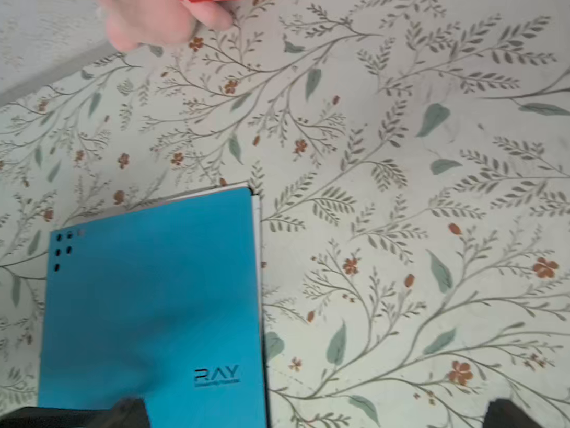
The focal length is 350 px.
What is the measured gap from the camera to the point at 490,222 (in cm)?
24.6

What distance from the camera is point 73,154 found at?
44.7cm

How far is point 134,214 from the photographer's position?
0.384 meters

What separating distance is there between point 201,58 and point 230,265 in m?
0.220

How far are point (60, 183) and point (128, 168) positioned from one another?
0.341ft

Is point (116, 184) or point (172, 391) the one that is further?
point (116, 184)

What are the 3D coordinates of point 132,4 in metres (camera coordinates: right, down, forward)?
(-0.143, -0.188, 0.353)

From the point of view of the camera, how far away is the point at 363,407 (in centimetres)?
25.6

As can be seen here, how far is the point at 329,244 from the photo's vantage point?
0.294 meters

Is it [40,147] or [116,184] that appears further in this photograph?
[40,147]

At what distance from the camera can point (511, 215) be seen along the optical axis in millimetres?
241

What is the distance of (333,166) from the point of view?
307 mm

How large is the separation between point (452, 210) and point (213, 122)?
0.807ft

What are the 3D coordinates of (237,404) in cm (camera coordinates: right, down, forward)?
(-3.8, 14.8, 29.4)

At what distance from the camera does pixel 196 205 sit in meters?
0.354

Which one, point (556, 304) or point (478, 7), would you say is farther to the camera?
point (478, 7)

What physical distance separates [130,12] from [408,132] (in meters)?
0.289

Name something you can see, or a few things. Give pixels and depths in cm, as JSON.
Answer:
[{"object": "files", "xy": [258, 239], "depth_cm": 32.2}]
